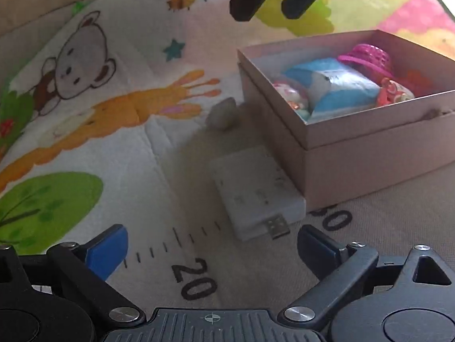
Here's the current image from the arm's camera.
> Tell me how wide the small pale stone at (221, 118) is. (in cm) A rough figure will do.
4cm
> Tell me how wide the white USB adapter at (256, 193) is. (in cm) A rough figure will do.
5cm
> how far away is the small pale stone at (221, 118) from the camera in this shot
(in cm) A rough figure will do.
31cm
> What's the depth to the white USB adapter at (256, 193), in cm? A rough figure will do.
20cm
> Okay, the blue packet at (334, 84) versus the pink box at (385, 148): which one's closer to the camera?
The pink box
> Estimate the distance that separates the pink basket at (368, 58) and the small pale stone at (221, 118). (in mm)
177mm
